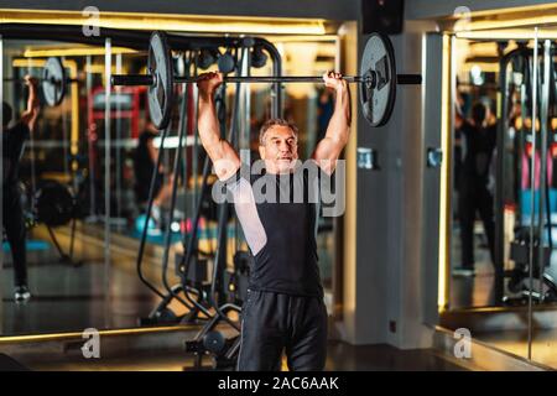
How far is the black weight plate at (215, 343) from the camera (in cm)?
781.1
